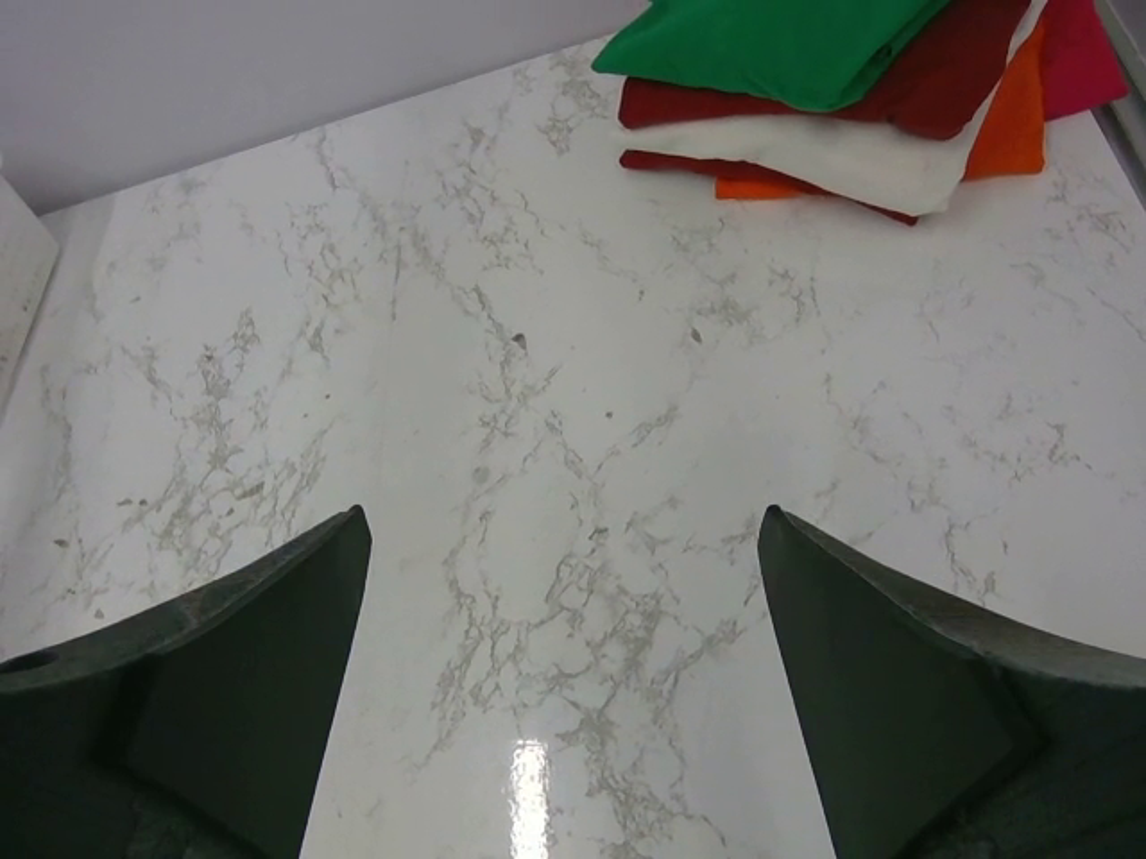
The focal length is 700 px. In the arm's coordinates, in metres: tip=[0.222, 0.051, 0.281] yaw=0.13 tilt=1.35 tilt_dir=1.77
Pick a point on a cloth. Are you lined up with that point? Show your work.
Cloth: pixel (813, 54)
Going straight down, the gripper lands at: (719, 683)
Gap right in the image ≈ 0.100 m
Gap up in the image ≈ 0.301 m
Image right, in the arm's axes = (cos(yaw), sin(yaw)) = (cos(0.13), sin(0.13)) = (0.992, 0.130)
Image up, in the arm's axes = (-sin(yaw), cos(yaw)) = (-0.130, 0.992)
Move = gap right × image right + gap up × image up = 0.100 × (0.992, 0.130) + 0.301 × (-0.130, 0.992) = (0.060, 0.312) m
Goal = tip + move = (0.222, 0.051) + (0.060, 0.312) = (0.282, 0.363) m
Length of the move = √(0.060² + 0.312²) = 0.318 m
Lined up (within 0.02 m)? 0.318 ≥ 0.02, so no
